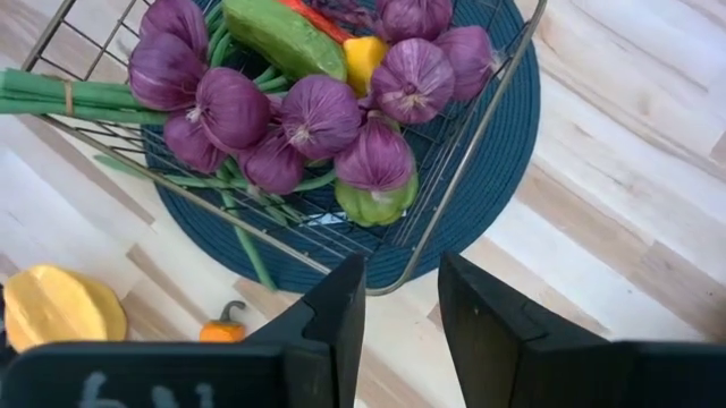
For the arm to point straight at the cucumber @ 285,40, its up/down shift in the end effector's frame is 0.075 meters up.
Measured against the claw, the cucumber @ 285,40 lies left.
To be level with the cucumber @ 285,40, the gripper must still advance 0.207 meters.
